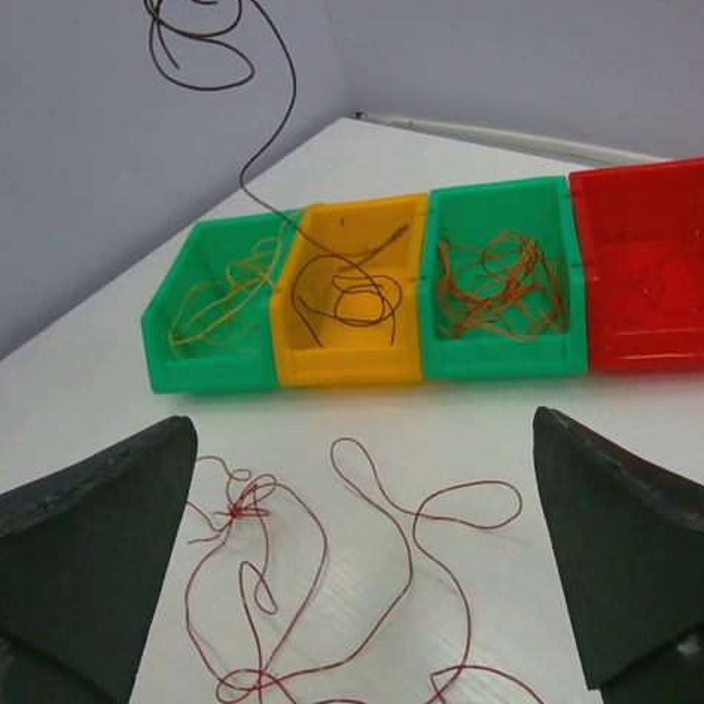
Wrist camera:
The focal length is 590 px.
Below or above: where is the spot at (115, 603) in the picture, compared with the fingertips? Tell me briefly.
In the picture, the spot at (115, 603) is below the fingertips.
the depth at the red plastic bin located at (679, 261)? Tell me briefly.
Looks like 50.0 centimeters.
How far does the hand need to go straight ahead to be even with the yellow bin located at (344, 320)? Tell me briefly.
28.8 centimeters forward.
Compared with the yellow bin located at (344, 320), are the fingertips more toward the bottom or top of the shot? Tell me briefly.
The fingertips are nearer the bottom of the shot than the yellow bin located at (344, 320).
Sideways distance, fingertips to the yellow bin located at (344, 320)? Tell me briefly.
Close to 2.8 centimeters to the left.
